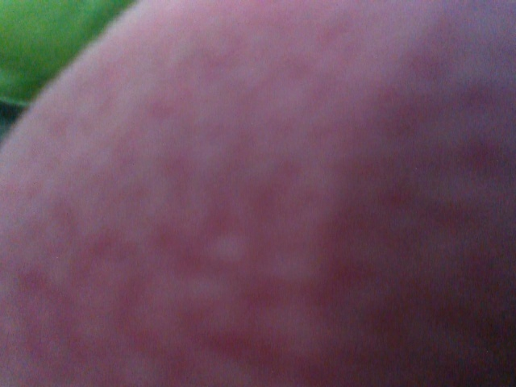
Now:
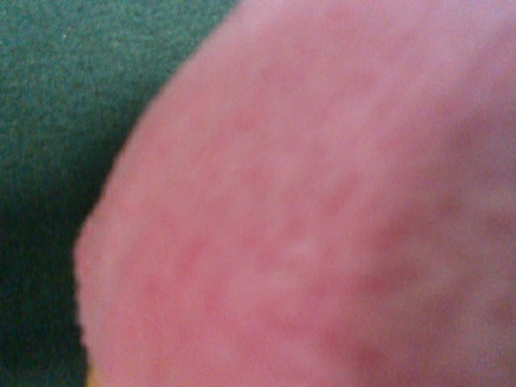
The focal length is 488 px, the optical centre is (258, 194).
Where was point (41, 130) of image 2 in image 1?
out of view
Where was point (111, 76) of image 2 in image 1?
out of view
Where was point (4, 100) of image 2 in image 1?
out of view
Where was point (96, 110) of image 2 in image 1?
out of view
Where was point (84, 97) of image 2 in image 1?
out of view
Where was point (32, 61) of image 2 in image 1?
out of view
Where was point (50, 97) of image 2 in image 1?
out of view
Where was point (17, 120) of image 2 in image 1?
out of view
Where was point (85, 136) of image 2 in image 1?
out of view
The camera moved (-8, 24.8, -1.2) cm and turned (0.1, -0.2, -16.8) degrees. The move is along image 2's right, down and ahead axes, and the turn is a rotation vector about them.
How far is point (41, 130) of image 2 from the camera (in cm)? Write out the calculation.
Match in image 1: out of view, so can't triangulate
Estimated depth ≈ 11.1 cm
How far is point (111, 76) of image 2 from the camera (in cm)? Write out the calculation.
Match in image 1: out of view, so can't triangulate
Estimated depth ≈ 11.1 cm
